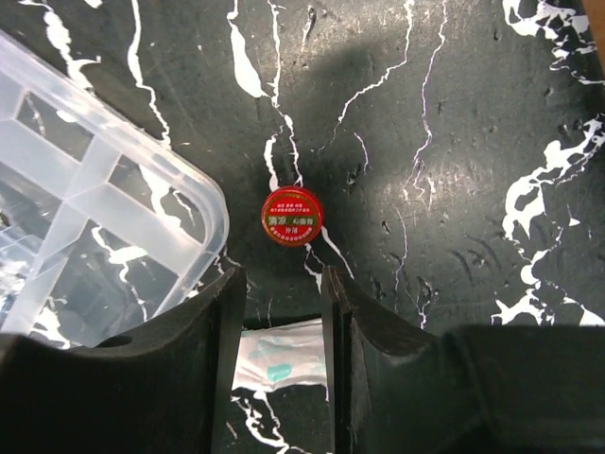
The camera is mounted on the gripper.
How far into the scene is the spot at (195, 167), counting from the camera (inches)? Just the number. 6.2
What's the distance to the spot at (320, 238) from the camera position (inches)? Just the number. 6.5
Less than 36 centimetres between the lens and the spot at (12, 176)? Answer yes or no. Yes
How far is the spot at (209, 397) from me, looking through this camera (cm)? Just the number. 8.6
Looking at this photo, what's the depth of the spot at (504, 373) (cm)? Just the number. 3.1
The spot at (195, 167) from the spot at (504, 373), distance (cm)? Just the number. 14.7
